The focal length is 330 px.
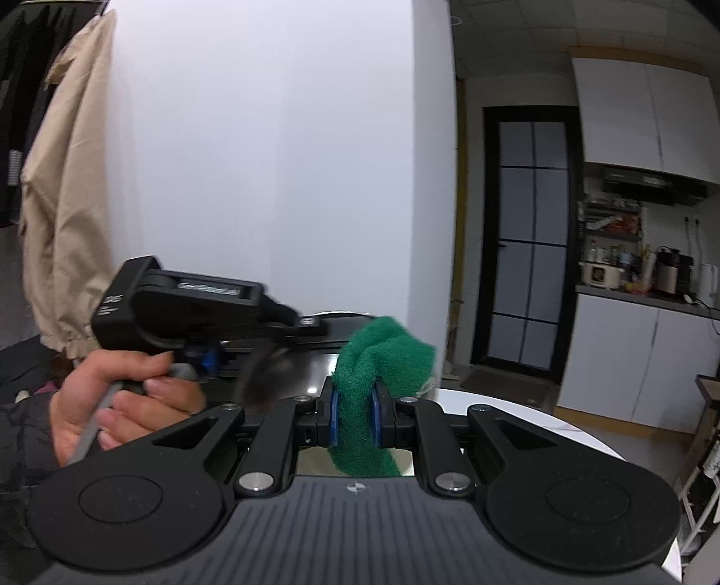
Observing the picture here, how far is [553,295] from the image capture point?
203.2 centimetres

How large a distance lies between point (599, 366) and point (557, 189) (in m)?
1.218

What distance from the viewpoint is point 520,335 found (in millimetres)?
2230

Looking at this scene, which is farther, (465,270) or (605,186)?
(465,270)

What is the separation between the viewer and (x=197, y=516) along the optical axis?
0.042m

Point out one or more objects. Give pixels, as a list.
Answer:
- dark glass door [526, 234]
- kitchen counter [643, 300]
- round white marble table [515, 409]
- beige coat [67, 179]
- bowl [279, 373]

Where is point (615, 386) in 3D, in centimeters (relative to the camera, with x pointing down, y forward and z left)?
(44.0, 138.6, -142.9)

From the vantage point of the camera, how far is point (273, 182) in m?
0.855

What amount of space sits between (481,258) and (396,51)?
1.866m

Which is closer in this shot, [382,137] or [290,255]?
[382,137]

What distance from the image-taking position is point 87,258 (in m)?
0.477

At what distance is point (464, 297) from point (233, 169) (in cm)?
195.2

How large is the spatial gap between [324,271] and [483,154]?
1962 mm

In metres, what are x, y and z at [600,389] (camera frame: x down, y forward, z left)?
(0.463, 1.451, -1.358)

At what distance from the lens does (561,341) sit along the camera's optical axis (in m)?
2.036

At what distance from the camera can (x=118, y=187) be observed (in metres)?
0.662

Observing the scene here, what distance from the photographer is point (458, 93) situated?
83.20 inches
